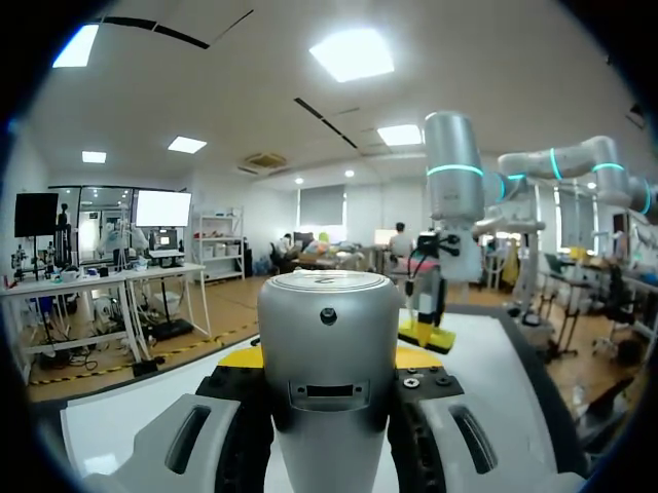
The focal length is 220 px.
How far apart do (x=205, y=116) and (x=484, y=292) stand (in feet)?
18.07

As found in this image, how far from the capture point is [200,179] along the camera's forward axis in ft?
13.47

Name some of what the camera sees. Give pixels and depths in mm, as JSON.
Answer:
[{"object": "probe", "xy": [327, 340], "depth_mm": 64}]

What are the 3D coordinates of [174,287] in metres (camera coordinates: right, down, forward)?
(-3.104, 0.641, 3.371)

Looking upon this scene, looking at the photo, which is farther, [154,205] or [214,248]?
[214,248]

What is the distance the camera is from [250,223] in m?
5.31

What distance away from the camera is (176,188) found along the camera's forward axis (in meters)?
4.37

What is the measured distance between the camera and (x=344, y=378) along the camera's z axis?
65 mm

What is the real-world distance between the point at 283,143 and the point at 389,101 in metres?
1.99

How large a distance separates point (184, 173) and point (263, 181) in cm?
210.1

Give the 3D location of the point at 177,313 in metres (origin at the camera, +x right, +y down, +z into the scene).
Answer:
(-2.068, 0.789, 2.255)

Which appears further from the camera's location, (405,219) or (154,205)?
(405,219)

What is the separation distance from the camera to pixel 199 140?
2.70 metres

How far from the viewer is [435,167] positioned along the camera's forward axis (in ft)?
0.98

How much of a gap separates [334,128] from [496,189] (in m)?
3.09

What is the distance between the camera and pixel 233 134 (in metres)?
2.77

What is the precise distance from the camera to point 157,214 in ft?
5.27

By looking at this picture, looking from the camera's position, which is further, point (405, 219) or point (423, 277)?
point (405, 219)
